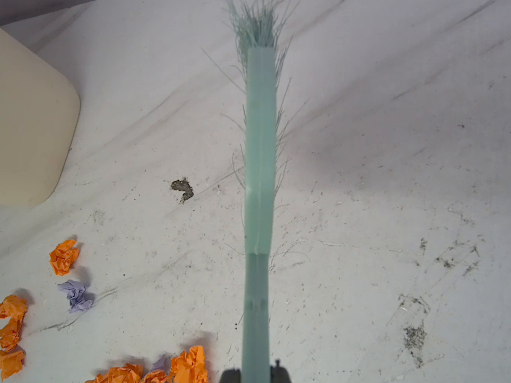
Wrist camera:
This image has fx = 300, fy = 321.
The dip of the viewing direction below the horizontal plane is 64 deg.
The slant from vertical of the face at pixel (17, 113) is 3 deg.
